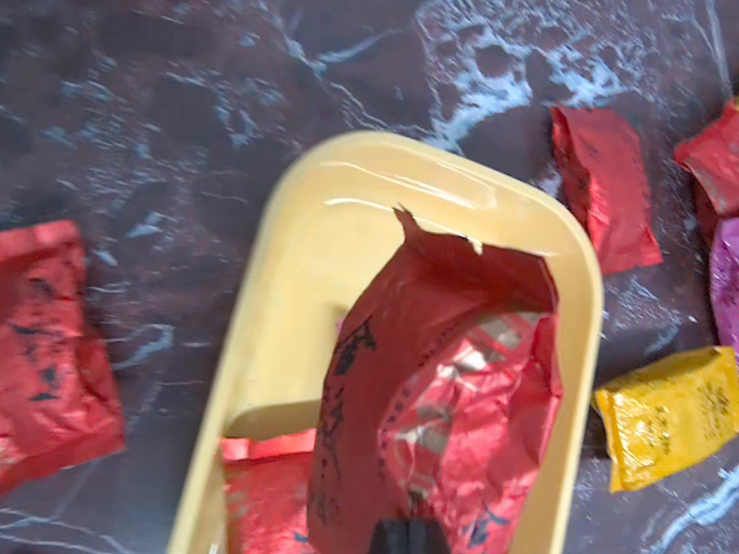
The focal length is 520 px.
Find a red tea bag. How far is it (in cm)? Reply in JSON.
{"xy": [31, 363], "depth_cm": 20.1}
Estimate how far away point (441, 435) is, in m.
0.094
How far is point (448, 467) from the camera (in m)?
0.094
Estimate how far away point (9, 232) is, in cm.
21.8
